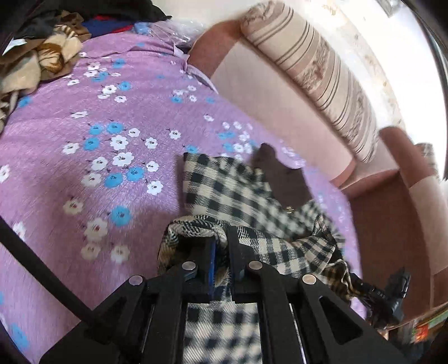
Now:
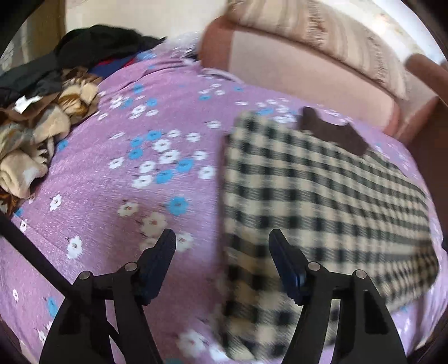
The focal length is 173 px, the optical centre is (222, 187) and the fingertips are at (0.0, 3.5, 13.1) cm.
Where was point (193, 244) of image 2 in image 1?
[129, 257]
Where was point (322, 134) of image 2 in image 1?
[271, 175]
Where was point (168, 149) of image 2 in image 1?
[123, 149]
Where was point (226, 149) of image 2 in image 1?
[178, 166]
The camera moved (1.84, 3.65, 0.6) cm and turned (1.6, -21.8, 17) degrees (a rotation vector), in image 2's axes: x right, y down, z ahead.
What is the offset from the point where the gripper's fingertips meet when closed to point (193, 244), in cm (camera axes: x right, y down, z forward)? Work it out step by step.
Same point in image 1: (129, 257)
Lens distortion: too large to triangulate
Depth ≈ 15.5 cm
Right of the camera ≈ -2.7 cm
Down from the camera ≈ 5.4 cm
Offset = (right, down, depth) - fingertips = (-2.7, 5.4, 15.5) - (0.0, 3.5, 13.1) = (-2.7, 1.9, 2.4) cm
Would closing now pinch that exact spot? no
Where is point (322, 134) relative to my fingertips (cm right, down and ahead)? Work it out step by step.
Same point in image 1: (271, 175)
Lens distortion: too large to triangulate
Depth ≈ 25.9 cm
Right of the camera ≈ 17.6 cm
Down from the camera ≈ -9.3 cm
Offset = (right, down, depth) - fingertips = (17.6, -9.3, 25.9) - (0.0, 3.5, 13.1) = (17.6, -12.8, 12.8) cm
Would closing now pinch that exact spot? no
